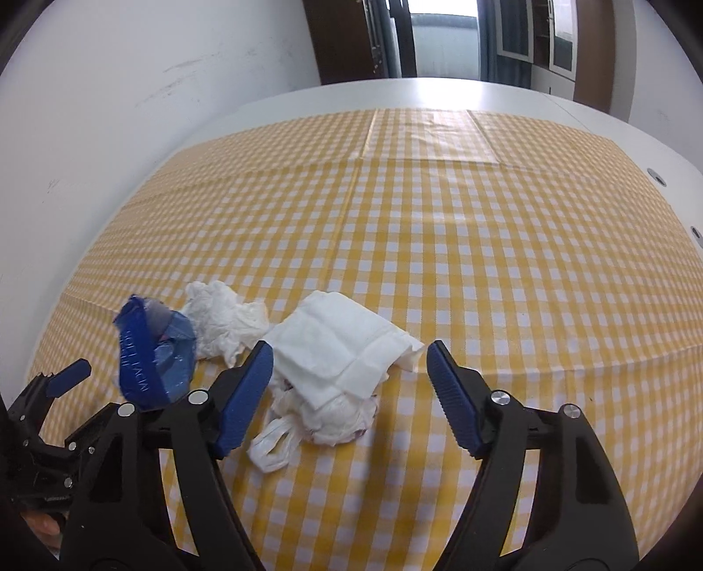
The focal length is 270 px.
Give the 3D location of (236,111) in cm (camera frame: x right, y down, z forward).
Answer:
(-39.5, -58.2, 74.5)

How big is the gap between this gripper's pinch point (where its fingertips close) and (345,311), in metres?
0.025

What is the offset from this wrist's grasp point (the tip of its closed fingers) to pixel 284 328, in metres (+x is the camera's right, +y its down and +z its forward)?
(-0.037, -0.010, 0.013)

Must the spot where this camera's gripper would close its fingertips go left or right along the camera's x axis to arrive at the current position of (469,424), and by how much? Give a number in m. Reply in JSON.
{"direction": "right", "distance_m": 0.035}

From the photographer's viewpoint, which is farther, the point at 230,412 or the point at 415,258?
the point at 415,258

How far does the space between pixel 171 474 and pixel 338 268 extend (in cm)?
21.9

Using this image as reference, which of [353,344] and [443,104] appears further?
[443,104]

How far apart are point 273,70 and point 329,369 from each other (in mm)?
1593

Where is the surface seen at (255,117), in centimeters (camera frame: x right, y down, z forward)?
(-25.7, -44.0, 60.6)

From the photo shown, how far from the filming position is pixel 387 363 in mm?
126

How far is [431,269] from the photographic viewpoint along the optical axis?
20.6 cm

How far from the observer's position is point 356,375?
4.76 inches

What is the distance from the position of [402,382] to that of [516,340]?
8.4cm

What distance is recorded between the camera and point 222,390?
7.7 centimetres

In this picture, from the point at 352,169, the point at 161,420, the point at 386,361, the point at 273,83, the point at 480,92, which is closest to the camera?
the point at 161,420

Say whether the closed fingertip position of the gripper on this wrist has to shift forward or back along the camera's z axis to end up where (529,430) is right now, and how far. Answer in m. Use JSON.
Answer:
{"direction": "back", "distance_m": 0.069}

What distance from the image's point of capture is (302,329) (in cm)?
13.8

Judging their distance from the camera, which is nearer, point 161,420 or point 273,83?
point 161,420

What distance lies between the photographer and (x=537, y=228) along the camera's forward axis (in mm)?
213

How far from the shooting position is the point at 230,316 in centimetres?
17.8

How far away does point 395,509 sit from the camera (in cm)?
10.8

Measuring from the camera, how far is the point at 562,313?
0.522 feet

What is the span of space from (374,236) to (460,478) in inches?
7.88

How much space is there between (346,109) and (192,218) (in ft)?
1.268

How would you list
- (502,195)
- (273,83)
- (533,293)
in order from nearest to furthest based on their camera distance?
(533,293), (502,195), (273,83)

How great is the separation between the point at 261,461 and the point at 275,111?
74.9cm

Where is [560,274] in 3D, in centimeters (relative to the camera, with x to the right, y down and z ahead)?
(17.9, -0.4, 17.9)
